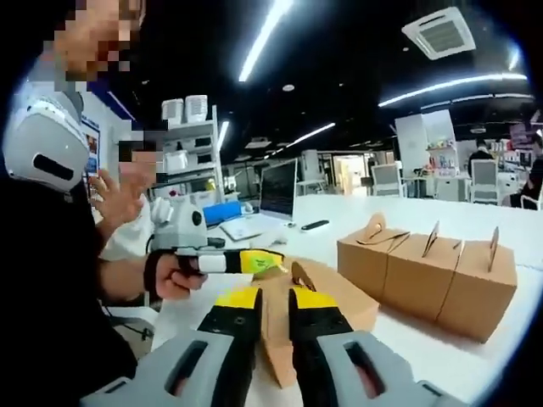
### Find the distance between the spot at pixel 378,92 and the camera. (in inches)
About 108.8 in from the camera.

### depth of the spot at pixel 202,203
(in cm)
I'd estimate 209.4 cm.

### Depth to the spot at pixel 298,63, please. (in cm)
It's about 208.0 cm away.

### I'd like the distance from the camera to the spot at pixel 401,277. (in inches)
That's 6.7 in.

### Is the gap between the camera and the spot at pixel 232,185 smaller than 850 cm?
Yep.

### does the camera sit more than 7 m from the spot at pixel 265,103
Nope.

